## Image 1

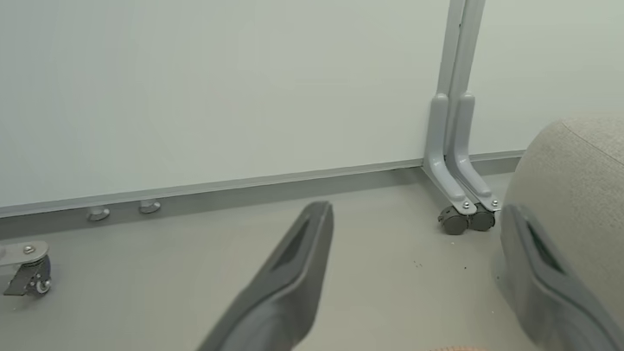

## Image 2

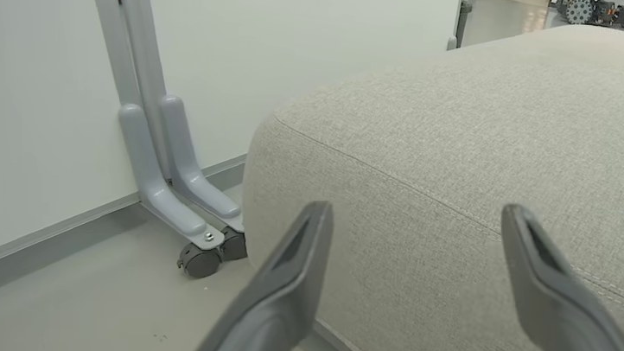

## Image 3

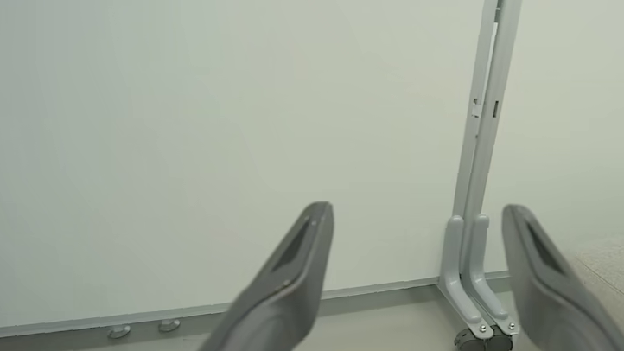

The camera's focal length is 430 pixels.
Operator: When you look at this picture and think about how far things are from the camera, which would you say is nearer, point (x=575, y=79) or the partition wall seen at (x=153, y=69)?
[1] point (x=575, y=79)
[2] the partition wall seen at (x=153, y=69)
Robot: [2]
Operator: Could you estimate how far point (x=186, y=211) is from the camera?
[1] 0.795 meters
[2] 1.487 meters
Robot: [1]
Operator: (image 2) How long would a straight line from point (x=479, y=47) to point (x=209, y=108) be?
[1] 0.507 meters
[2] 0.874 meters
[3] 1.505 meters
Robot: [1]
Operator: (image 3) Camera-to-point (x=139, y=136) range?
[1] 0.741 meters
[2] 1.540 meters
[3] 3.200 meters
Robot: [1]
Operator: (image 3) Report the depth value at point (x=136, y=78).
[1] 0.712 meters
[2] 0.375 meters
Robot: [1]
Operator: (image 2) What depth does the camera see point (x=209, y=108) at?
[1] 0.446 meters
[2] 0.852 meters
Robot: [2]
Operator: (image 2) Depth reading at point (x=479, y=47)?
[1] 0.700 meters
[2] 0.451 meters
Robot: [1]
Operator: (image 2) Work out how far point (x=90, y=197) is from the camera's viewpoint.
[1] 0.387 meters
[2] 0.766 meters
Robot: [2]
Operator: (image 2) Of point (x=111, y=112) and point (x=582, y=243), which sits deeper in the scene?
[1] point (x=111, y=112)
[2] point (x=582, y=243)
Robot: [1]
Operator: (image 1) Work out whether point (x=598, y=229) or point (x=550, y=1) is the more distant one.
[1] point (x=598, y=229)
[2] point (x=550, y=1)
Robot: [2]
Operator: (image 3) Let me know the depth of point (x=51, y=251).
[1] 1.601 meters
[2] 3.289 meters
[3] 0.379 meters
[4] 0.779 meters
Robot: [4]
